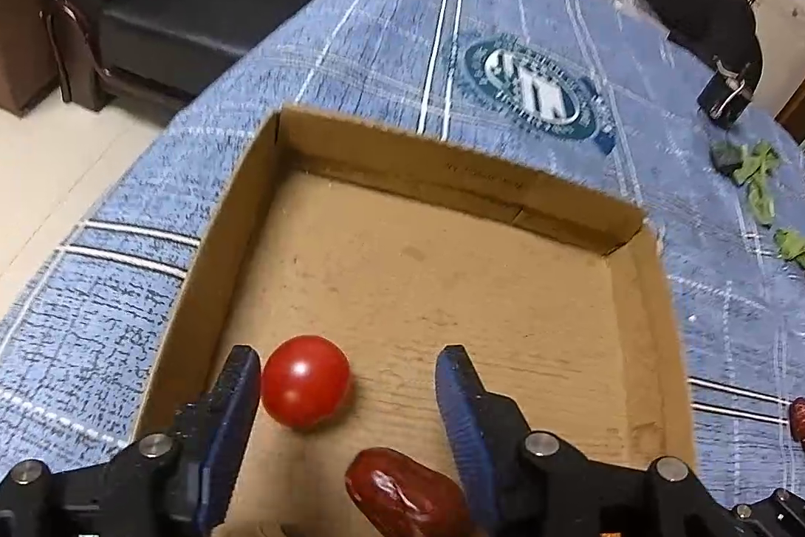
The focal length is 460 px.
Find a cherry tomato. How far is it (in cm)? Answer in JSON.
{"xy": [308, 372], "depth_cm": 13.6}
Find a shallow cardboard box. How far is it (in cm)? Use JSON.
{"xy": [394, 245], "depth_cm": 20.7}
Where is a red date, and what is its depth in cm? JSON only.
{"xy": [410, 502], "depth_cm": 12.1}
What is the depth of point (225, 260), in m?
0.168
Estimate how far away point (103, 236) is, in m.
0.178
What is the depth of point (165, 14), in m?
0.923
